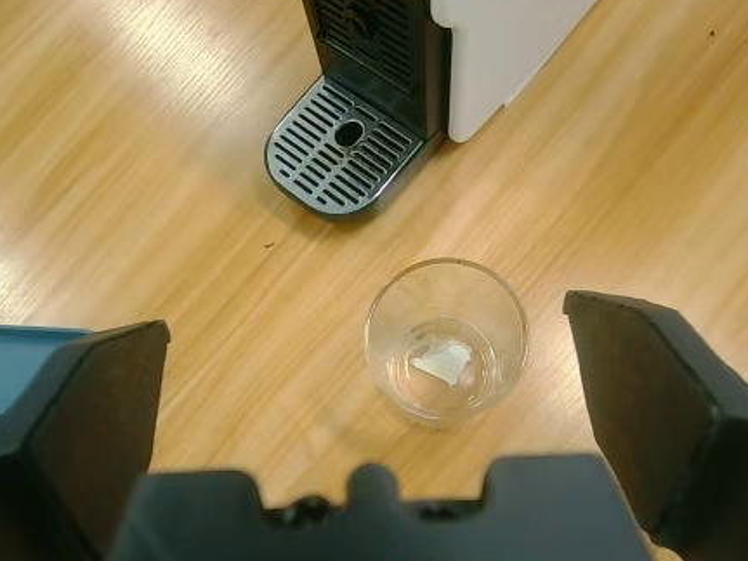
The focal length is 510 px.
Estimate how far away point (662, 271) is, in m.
0.30
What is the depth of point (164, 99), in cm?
36.9
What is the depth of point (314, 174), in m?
0.31
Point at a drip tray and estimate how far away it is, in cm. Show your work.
Location: (335, 151)
Opposite edges: (305, 206), (370, 104)
Apparent size = sqrt((370 - 305)^2 + (206 - 104)^2) = 121 px
Actual size: about 7.5 cm
Distance = focal length * actual size / apparent size = 510 * 7.5 / 121 = 31.6 cm
